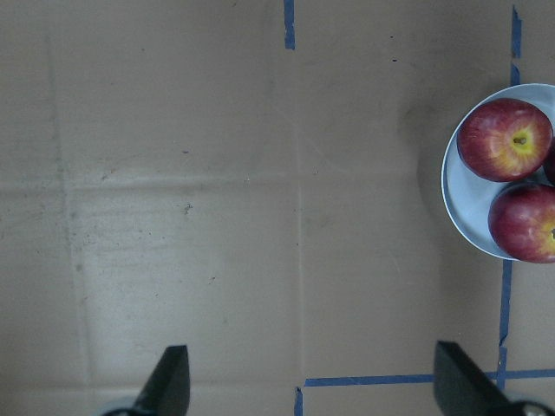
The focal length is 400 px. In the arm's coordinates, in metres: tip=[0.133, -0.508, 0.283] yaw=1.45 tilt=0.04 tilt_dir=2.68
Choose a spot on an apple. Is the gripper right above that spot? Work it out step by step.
Apple: pixel (506, 136)
Going straight down, the gripper lands at: (289, 244)
Error right in the picture: about 0.195 m
Error up in the picture: about 0.105 m
Picture right, in the arm's axes = (cos(yaw), sin(yaw)) = (cos(1.45), sin(1.45)) = (0.121, 0.993)
Picture up, in the arm's axes = (-sin(yaw), cos(yaw)) = (-0.993, 0.121)
Move = error right * picture right + error up * picture up = 0.195 * (0.121, 0.993) + 0.105 * (-0.993, 0.121) = (-0.081, 0.206) m
New position = tip + move = (0.133, -0.508) + (-0.081, 0.206) = (0.052, -0.302) m
Length of the move = sqrt((-0.081)^2 + 0.206^2) = 0.221 m
Lined up (within 0.02 m)? 0.221 >= 0.02, so no
